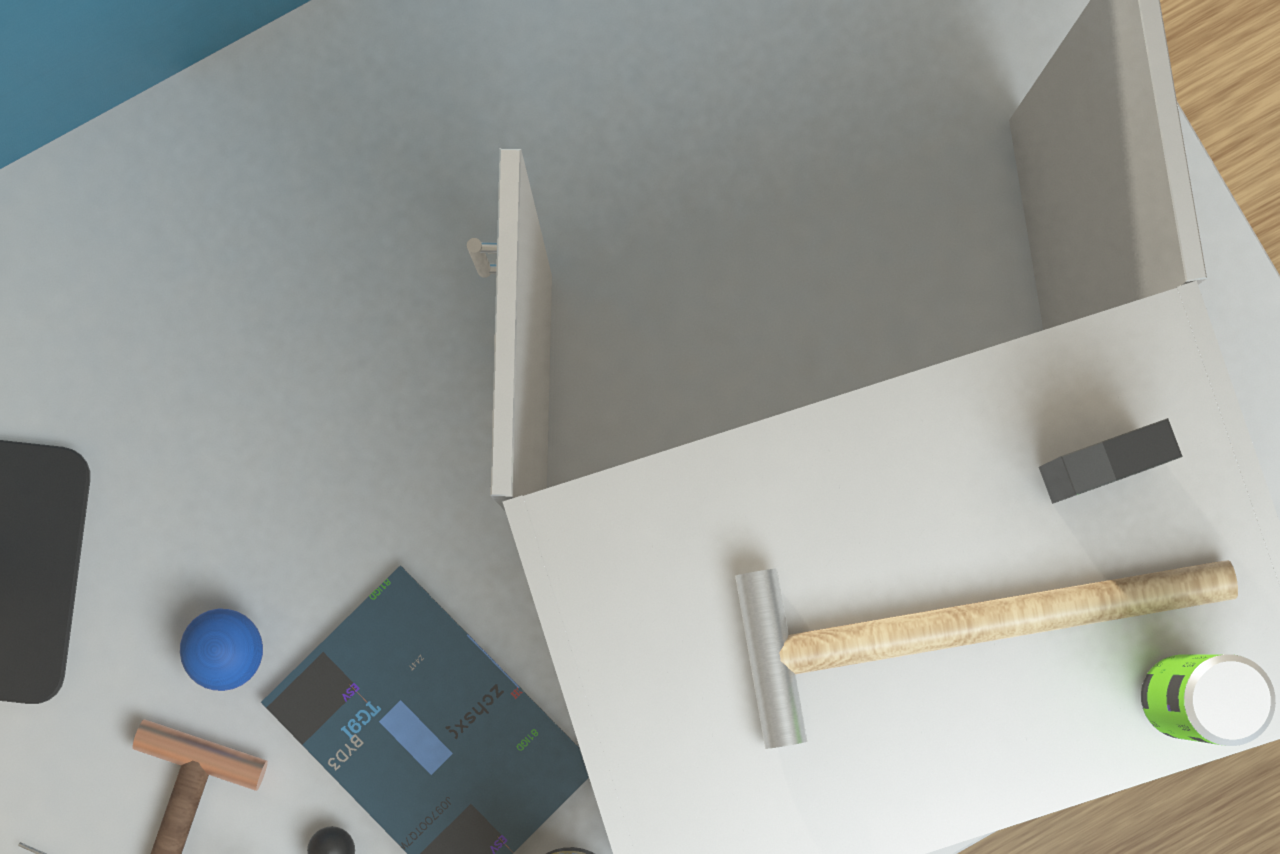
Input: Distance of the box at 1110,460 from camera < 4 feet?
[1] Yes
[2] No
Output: [2]
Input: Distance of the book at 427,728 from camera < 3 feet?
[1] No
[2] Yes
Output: [1]
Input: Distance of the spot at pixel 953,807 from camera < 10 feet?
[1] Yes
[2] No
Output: [1]
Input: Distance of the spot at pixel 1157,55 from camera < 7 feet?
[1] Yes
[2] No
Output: [1]
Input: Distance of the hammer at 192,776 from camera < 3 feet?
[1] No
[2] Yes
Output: [1]
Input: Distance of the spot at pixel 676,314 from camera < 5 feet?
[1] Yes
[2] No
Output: [2]
